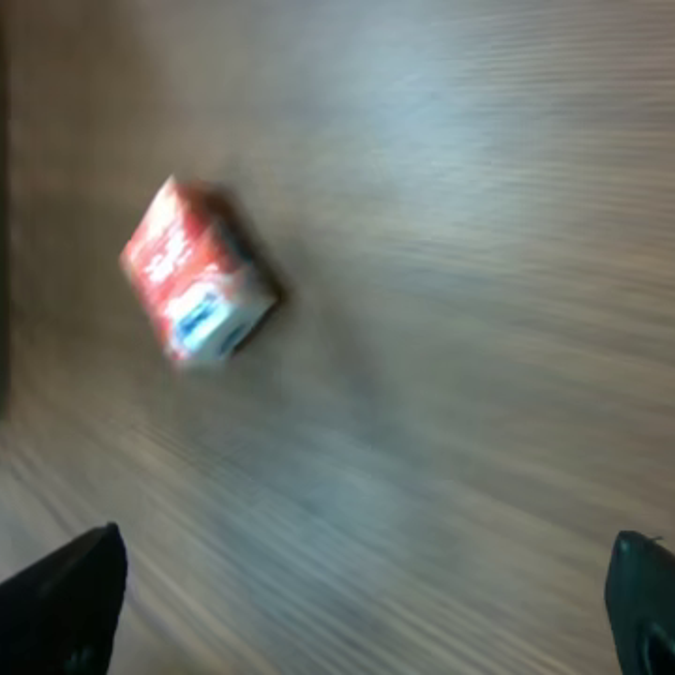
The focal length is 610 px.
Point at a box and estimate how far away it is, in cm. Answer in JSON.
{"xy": [203, 287], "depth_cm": 26.6}
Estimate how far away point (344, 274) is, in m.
0.254
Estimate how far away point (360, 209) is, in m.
0.245
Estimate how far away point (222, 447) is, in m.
0.316
